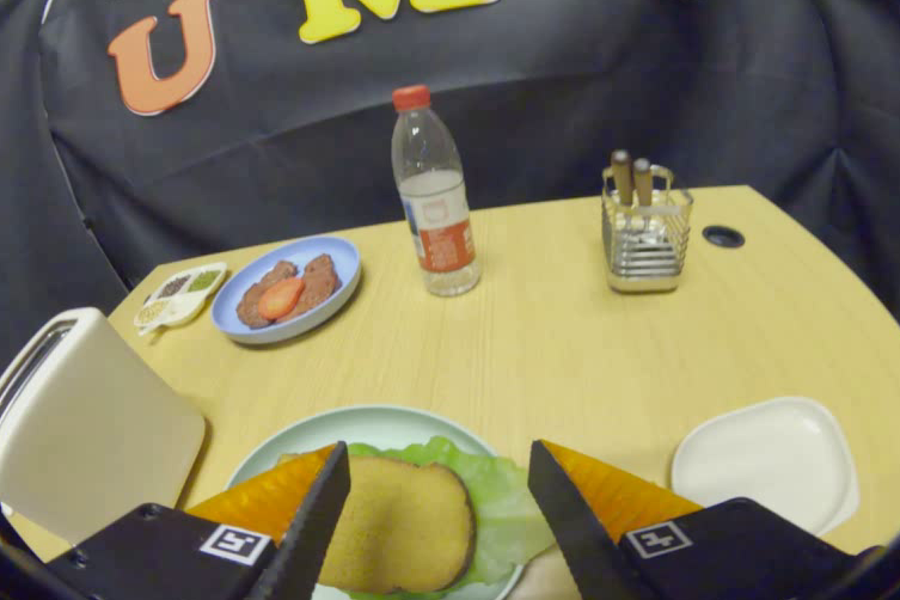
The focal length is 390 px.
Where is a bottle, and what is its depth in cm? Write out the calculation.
Pixel: (434, 195)
Opposite edges: (400, 197), (465, 184)
Span in pixels = √((465 − 400)² + (197 − 184)²) = 66 px
True span ≈ 6.2 cm
Distance from the camera = focal length × true span ÷ span in pixels = 390 × 6.2 ÷ 66 = 36.6 cm
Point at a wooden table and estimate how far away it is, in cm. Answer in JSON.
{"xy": [574, 344], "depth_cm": 31.4}
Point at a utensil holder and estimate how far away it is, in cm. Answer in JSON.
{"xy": [647, 243], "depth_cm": 32.8}
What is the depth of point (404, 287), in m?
0.45
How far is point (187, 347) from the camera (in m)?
0.42
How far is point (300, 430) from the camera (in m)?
0.26
